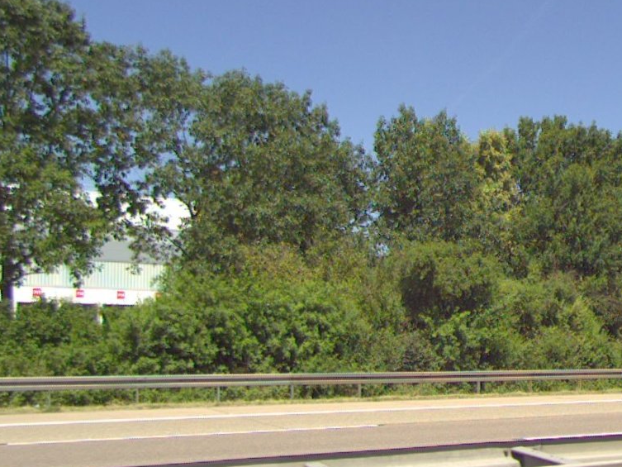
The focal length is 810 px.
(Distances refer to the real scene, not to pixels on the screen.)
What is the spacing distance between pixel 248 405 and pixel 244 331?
5591 mm

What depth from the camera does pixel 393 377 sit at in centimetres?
2636

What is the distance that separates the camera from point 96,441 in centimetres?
1211

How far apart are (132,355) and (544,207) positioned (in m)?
18.4

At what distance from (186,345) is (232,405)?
5.21 m

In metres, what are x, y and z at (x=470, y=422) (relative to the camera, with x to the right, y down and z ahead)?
(2.74, 3.15, 13.73)

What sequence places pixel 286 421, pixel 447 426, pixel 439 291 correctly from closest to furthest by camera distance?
pixel 447 426
pixel 286 421
pixel 439 291

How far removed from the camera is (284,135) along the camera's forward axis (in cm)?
3833

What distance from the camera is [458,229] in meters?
34.1

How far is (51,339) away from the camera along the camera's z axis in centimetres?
2444

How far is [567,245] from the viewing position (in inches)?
1266

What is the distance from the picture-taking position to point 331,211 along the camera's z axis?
37.6 m

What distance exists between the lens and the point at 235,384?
24.1 m

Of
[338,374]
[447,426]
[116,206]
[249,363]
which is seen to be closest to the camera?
[447,426]

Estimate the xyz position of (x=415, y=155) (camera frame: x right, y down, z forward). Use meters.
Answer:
(5.72, -4.05, 44.12)

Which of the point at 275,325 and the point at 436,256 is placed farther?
the point at 436,256

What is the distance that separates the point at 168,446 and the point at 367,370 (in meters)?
12.5

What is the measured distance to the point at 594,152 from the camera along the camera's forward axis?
45.7 metres

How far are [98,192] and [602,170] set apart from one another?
2583 centimetres

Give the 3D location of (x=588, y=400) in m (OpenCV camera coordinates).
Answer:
(6.65, 3.83, 18.60)

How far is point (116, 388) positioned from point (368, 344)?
26.3ft

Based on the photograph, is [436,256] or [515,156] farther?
[515,156]

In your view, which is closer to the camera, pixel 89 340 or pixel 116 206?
pixel 89 340
